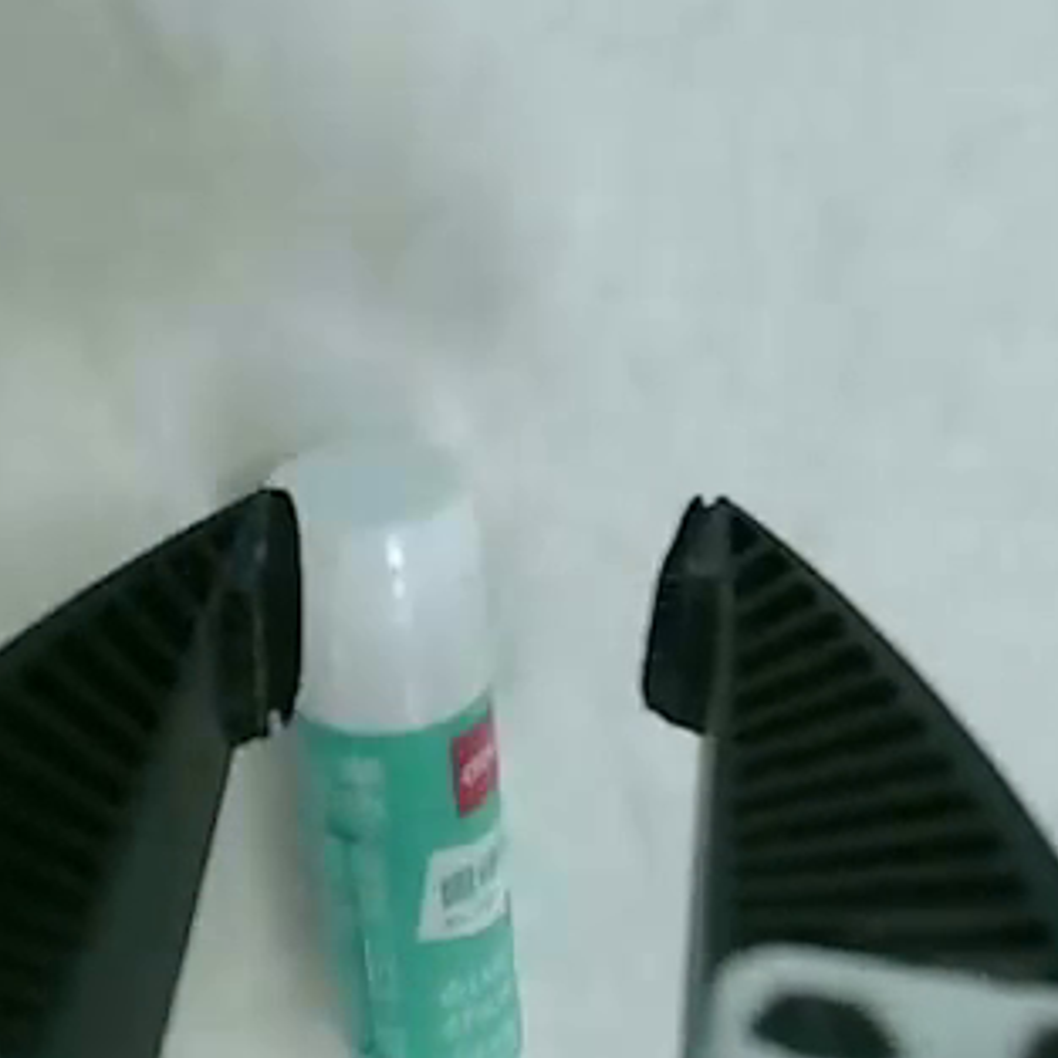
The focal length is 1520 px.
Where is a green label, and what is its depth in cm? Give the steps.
Position in the image: (407, 799)
Endpoints: (329, 916), (507, 900)
Size in pixels = √((507 − 329)² + (916 − 900)²) = 179 px
Actual size ≈ 1.9 cm
Distance from the camera = focal length × actual size ÷ size in pixels = 1520 × 1.9 ÷ 179 = 16.1 cm
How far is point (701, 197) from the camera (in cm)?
15.3
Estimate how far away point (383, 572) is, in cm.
13.8
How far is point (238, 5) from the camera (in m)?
0.15
